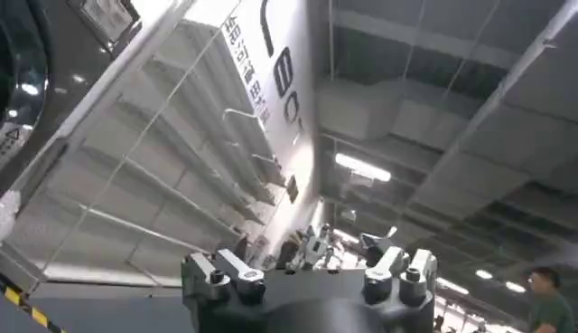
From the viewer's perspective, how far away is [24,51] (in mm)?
593
